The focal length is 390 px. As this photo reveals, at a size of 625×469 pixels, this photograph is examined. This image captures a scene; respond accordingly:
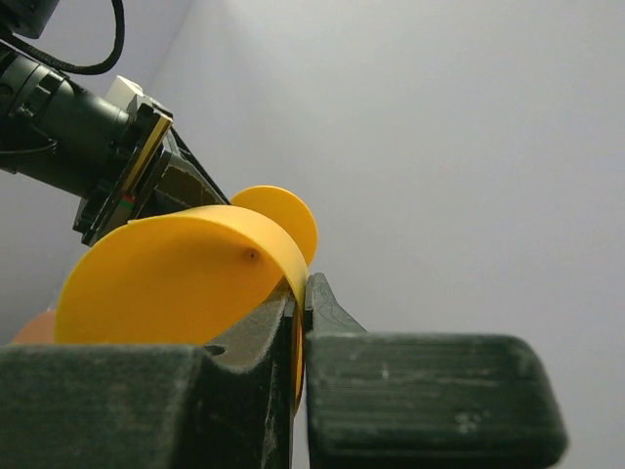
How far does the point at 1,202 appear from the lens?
1.731ft

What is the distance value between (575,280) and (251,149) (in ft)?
1.933

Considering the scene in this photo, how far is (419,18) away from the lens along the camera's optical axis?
2.181 ft

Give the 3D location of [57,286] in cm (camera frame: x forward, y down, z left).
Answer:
(70.0, 10.1, 48.4)

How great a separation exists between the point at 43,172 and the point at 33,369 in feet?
0.684

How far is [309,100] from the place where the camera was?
68.5 cm

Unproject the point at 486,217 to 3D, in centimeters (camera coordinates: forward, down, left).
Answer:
(64.0, -2.4, -27.9)

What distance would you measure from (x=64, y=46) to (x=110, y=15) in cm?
9.1

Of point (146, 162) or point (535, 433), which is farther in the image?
point (146, 162)

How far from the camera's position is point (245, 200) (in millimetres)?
270

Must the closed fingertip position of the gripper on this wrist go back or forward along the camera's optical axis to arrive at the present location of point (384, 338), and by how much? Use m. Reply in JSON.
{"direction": "back", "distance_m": 0.115}

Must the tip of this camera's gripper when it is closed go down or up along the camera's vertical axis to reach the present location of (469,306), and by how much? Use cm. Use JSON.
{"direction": "down", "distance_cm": 10.7}

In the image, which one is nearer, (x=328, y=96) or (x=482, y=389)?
(x=482, y=389)

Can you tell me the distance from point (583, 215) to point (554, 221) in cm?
4.6

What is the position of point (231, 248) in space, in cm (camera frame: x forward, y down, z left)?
(17.0, 0.7, 3.9)

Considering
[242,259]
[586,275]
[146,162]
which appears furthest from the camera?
[586,275]

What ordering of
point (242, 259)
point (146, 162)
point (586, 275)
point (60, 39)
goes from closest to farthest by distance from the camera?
point (242, 259), point (146, 162), point (60, 39), point (586, 275)

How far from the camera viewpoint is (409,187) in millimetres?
658

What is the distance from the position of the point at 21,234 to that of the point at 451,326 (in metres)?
0.695

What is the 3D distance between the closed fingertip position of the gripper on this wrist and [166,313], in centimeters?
6.3

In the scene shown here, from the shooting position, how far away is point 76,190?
208mm

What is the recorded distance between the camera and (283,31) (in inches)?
27.43

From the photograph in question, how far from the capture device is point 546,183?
0.628 m

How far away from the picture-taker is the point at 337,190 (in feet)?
2.203

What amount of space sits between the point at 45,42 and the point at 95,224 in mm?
451

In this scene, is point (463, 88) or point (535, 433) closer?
point (535, 433)

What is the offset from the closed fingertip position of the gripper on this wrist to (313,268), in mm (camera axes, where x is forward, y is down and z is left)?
(517, 46, 7)
